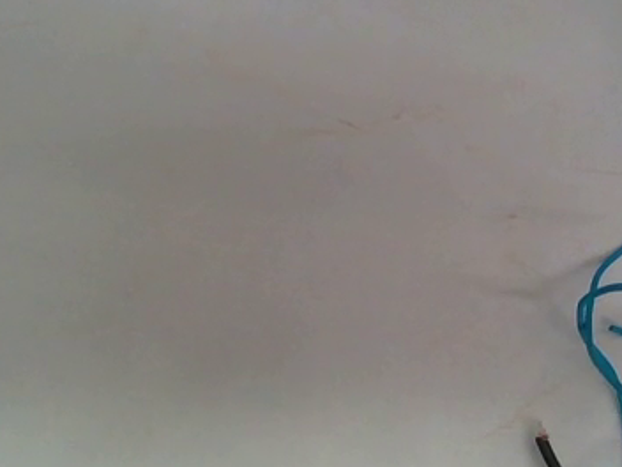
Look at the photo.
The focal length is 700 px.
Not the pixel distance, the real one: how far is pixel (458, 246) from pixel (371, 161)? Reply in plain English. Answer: Somewhere around 3.3 centimeters.
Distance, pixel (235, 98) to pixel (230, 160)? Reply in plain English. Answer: The distance is about 1.7 centimeters.
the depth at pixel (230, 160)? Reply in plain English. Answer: It's 18.5 centimeters away.
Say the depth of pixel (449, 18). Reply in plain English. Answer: The depth is 20.1 centimeters.
